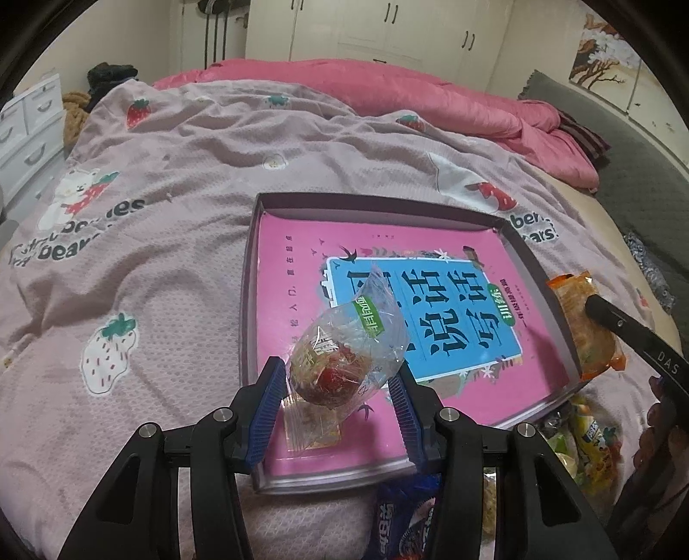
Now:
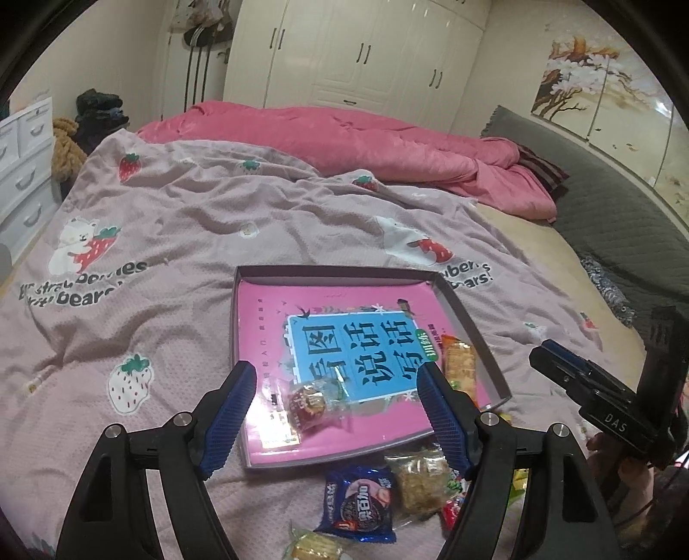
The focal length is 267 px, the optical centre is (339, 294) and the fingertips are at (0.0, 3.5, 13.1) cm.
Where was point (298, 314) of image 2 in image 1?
[340, 256]
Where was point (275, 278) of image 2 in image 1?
[309, 211]
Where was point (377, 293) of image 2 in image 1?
[438, 237]
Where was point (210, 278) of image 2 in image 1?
[223, 212]
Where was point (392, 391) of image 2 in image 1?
[467, 364]
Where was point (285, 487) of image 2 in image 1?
[319, 512]
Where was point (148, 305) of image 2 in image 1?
[137, 247]
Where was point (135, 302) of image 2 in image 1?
[123, 246]
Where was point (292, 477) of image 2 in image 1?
[329, 497]
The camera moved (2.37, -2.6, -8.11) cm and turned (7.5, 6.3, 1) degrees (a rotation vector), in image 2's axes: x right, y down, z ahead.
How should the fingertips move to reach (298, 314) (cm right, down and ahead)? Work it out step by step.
Same point in image 1: (340, 256)
Lens distortion: small
Corrected for the turn = (340, 256) rotated by (-7.5, -6.3, -1) degrees = (310, 291)
Disparity in y = 291 - 314 = -23 px
Pixels from centre = 291 - 294 = -3 px
Depth = (focal length · move down - pixels from centre · move ahead) / disparity = (267 · (-2.6) - (-3) · (-8.11)) / (-23) = (-694.2 - 24.33) / (-23) = -718.53 / (-23) = 31.2 cm
Right of the camera = (x - centre x) · depth / focal length = (298 - 339) · 31.2 / 267 = -4.8 cm
Down from the camera = (y - centre y) · depth / focal length = (314 - 294) · 31.2 / 267 = 2.3 cm
From the fingertips = (right, down, depth) - fingertips = (-4.8, 2.3, 31.2) - (0.0, 3.5, 13.1) = (-4.8, -1.2, 18.1) cm
Between the fingers? no
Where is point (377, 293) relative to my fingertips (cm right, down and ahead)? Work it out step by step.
Same point in image 1: (438, 237)
Lens distortion: too large to triangulate
Depth by eye ≈ 37.2 cm
Right of the camera = (x - centre x) · depth / focal length = (377 - 339) · 37.2 / 267 = 5.3 cm
Down from the camera = (y - centre y) · depth / focal length = (293 - 294) · 37.2 / 267 = -0.1 cm
From the fingertips = (right, down, depth) - fingertips = (5.3, -0.1, 37.2) - (0.0, 3.5, 13.1) = (5.3, -3.6, 24.1) cm
Between the fingers? no
